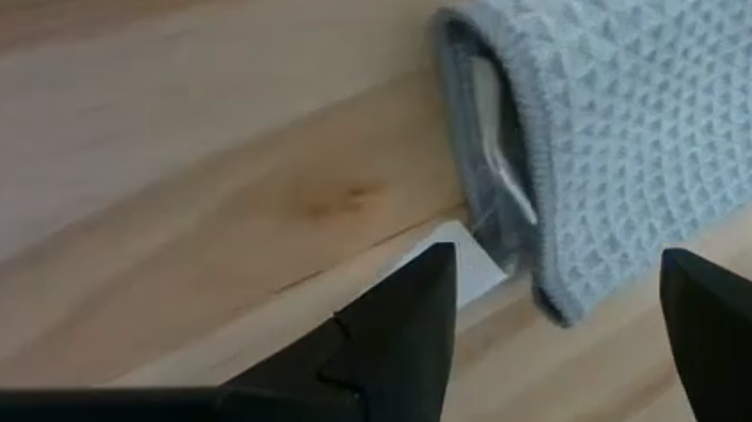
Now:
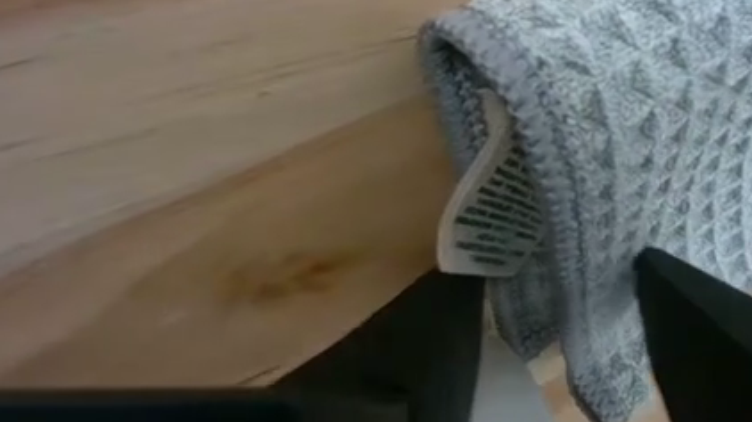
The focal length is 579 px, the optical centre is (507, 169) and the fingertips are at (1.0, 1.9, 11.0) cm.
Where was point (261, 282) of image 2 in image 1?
[312, 203]
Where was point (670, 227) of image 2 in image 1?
[614, 167]
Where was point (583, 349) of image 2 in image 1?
[551, 263]
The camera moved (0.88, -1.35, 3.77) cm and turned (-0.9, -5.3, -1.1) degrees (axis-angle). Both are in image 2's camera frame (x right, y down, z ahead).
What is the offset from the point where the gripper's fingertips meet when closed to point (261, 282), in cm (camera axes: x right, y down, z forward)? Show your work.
In image 1: (312, 203)
Lens distortion: small
Corrected for the turn = (312, 203) rotated by (0.9, 5.3, 1.1) degrees = (370, 190)
Parallax in x = 370 - 261 = 109 px
Pixels from centre = 370 - 507 = -137 px
Depth = (focal length * move right - pixels from centre * move ahead) / parallax = (579 * 0.88 - (-137) * 3.77) / 109 = (509.52 - (-516.49)) / 109 = 1026.01 / 109 = 9.4 cm
Right of the camera = (x - centre x) * depth / focal length = (261 - 507) * 9.4 / 579 = -4.0 cm
Down from the camera = (y - centre y) * depth / focal length = (282 - 169) * 9.4 / 579 = 1.8 cm
From the fingertips = (right, down, depth) - fingertips = (-4.0, 1.8, 9.4) - (1.0, 1.9, 11.0) = (-5.0, -0.1, -1.6) cm
Would closing now pinch that exact spot? no
